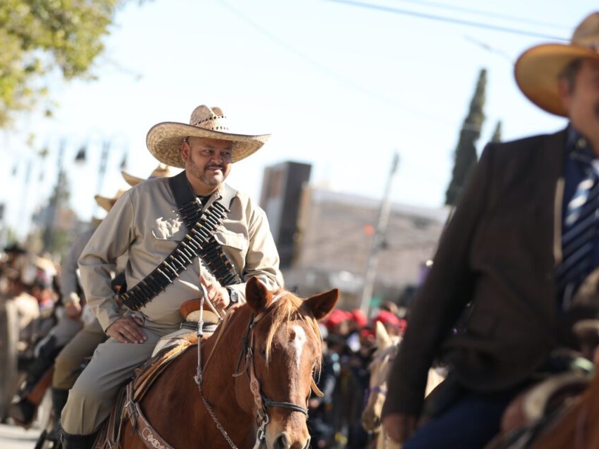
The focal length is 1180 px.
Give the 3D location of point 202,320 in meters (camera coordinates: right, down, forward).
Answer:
(-0.60, 0.59, 7.23)

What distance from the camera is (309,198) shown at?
75267mm

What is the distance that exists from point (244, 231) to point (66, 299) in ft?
17.2

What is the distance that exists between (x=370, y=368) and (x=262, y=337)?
6041 millimetres

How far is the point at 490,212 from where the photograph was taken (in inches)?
160

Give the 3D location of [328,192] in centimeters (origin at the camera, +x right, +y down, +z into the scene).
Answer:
(182, -198, 7319)

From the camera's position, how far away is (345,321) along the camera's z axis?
19.4m

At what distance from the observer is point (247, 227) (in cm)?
758

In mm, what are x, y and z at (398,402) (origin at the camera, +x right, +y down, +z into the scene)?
(356, 641, 4259)

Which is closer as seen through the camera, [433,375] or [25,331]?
[433,375]

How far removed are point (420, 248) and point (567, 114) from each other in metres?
68.8

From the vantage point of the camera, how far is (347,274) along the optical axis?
230 ft

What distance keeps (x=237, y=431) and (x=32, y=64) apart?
1721 centimetres

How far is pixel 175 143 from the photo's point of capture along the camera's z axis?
7.99 m

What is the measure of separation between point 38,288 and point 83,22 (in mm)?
7066

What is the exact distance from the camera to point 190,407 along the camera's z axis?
6719 millimetres

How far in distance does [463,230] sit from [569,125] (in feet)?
1.68

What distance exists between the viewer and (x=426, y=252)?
237 ft

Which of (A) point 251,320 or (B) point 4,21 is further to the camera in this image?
(B) point 4,21

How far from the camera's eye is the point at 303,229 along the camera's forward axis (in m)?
75.4

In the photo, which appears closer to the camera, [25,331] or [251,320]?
[251,320]

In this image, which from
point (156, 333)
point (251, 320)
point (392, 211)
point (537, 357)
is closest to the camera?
point (537, 357)

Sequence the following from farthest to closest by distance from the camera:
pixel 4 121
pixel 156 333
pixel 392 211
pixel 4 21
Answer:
pixel 392 211
pixel 4 121
pixel 4 21
pixel 156 333
